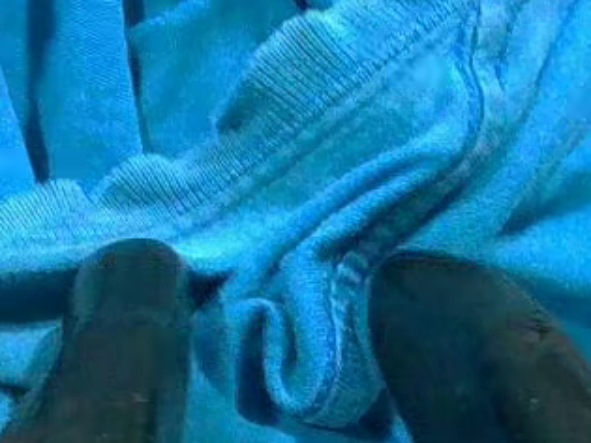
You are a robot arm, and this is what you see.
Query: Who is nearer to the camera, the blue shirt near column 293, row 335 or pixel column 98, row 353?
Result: pixel column 98, row 353
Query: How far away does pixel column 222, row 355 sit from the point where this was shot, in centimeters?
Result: 10.0 centimeters
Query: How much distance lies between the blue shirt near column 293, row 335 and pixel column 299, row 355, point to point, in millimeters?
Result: 6 millimeters
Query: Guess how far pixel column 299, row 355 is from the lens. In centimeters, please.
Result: 10.5 centimeters
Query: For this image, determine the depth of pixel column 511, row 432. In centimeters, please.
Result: 6.6 centimeters
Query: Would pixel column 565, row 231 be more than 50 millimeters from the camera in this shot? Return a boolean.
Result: true
